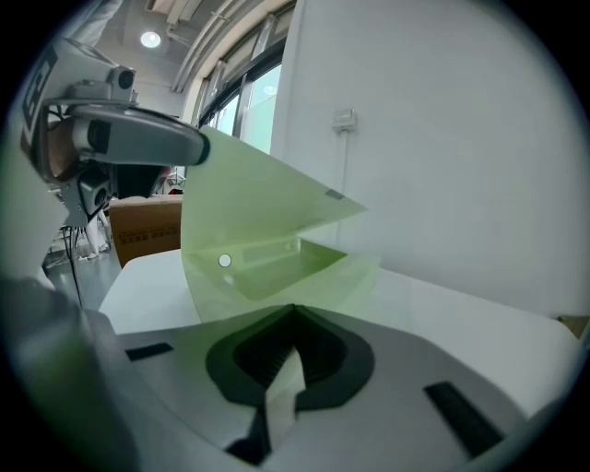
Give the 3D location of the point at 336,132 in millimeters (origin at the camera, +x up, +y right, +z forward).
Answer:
(391, 148, 443)

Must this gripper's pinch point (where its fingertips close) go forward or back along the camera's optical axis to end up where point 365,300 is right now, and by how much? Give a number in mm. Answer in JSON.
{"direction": "forward", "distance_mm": 111}

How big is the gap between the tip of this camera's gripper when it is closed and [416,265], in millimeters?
446

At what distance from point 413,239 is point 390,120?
392mm

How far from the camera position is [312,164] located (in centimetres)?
52.1

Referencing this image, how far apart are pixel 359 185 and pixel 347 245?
0.700 feet

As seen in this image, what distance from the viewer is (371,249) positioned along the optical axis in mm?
431

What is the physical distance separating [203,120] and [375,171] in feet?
10.82

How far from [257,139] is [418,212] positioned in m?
1.43

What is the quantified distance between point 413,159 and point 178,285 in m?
0.68

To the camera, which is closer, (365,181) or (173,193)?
(365,181)

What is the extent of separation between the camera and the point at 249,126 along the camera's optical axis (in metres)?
1.25

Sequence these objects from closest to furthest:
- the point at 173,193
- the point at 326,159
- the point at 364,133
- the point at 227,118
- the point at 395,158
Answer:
the point at 395,158
the point at 364,133
the point at 326,159
the point at 227,118
the point at 173,193

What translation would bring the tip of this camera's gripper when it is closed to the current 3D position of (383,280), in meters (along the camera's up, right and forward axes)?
(-0.053, 0.213, 0.182)

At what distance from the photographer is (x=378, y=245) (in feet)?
1.36

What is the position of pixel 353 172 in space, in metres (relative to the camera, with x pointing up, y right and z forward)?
(0.217, 0.195, 0.435)

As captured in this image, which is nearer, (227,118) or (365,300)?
(365,300)

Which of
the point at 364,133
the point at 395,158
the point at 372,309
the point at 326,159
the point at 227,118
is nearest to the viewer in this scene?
the point at 372,309

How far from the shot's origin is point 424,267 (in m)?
0.33

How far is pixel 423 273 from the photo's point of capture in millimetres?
331

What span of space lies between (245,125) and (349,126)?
146.0 centimetres

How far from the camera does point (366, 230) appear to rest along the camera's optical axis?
43.5 centimetres

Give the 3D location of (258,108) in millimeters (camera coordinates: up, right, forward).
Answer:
(1348, -404, 1132)

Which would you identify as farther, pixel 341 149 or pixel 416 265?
pixel 341 149

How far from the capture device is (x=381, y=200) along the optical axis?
0.39 metres

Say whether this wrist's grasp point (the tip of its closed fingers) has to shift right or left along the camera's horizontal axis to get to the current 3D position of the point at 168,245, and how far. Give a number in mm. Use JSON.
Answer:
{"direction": "left", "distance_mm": 692}

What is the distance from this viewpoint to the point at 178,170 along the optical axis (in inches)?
102.78
